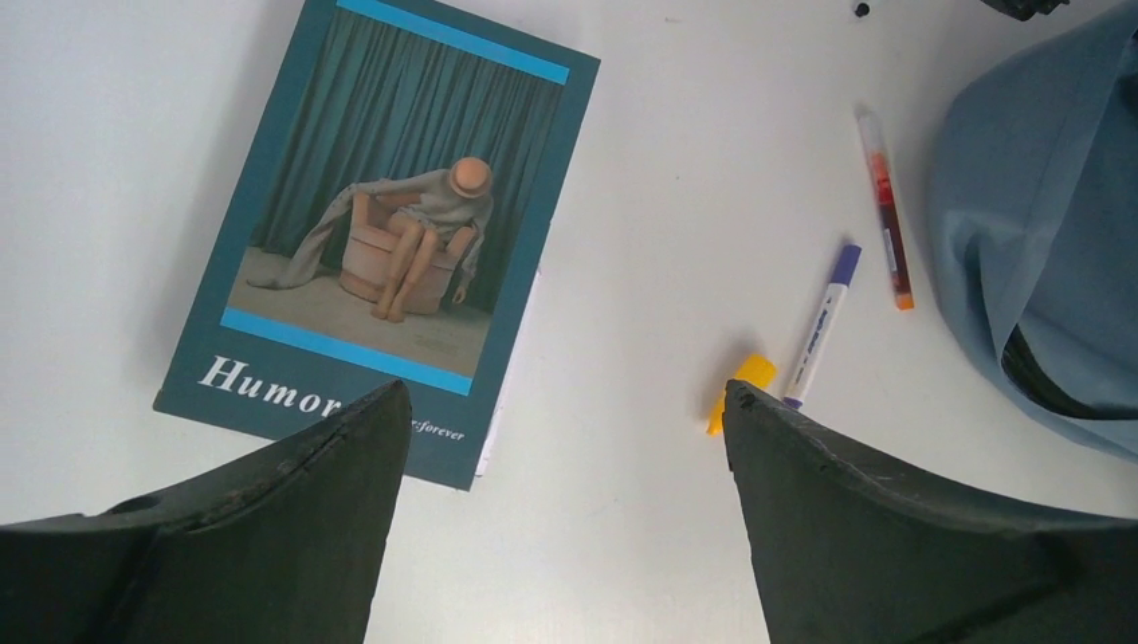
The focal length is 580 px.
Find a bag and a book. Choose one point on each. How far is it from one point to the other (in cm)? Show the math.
Bag: at (1032, 188), depth ≈ 33.6 cm
Book: at (365, 287), depth ≈ 32.9 cm
Gap across the image ≈ 39.4 cm
Depth gap = 33.6 - 32.9 = 0.7 cm
Total distance = √(gap across the image² + depth gap²) = √(39.4² + 0.7²) = 39.4 cm
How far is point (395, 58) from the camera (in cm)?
34.1
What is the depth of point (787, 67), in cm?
41.3
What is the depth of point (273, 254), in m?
0.323
